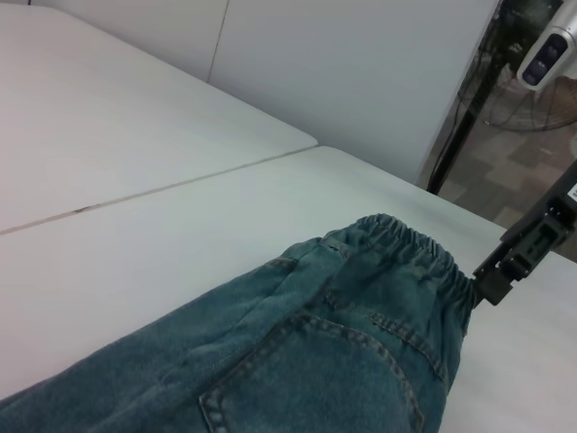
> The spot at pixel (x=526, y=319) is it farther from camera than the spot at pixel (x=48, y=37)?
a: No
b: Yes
a: No
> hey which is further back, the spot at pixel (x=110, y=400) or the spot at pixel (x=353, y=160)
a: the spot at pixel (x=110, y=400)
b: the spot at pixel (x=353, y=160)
b: the spot at pixel (x=353, y=160)
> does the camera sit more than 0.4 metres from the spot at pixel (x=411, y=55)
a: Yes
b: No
a: Yes
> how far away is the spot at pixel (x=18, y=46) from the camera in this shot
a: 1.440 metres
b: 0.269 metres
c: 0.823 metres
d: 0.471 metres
c: 0.823 metres
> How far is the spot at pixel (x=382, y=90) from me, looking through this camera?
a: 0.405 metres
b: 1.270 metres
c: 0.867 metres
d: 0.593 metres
c: 0.867 metres
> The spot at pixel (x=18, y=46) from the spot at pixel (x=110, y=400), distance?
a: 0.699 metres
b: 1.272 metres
a: 0.699 metres
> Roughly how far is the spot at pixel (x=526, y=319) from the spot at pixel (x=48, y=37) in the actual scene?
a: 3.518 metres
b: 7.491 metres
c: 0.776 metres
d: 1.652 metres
c: 0.776 metres
